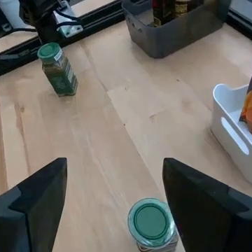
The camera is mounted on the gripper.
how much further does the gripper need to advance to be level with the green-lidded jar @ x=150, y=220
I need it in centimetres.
7.4 cm
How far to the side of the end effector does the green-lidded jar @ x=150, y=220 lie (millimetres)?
43 mm right
